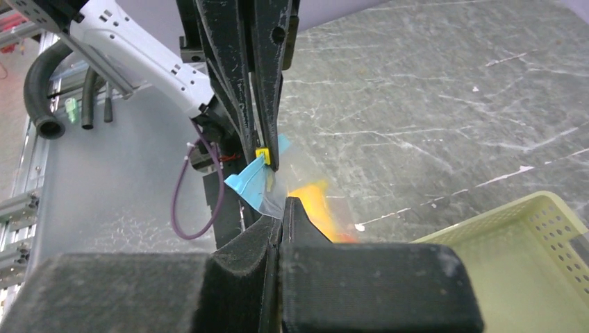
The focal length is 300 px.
- Is the slider located at (262, 152) further back in the scene than the surface at (183, 170)? Write 1 for yes and 0 for no.
- 0
- Where along the depth axis is the surface at (196, 232), counting from the camera in inches? Round it.
- 22 inches
- Camera-to-surface at (521, 191) range in inches? Round it.
- 19 inches
- depth from camera for the surface at (495, 226)
Measure in inches. Round it.
- 18 inches
- If you stretched a string from the slider located at (262, 152) straight to the surface at (521, 191), how long would it be in inches? Round it.
- 19 inches
- distance the surface at (381, 168) and the surface at (183, 170)
Measure in inches. Round it.
- 15 inches
- What's the distance from my viewpoint to the surface at (381, 168) in inches? Round it.
- 21 inches
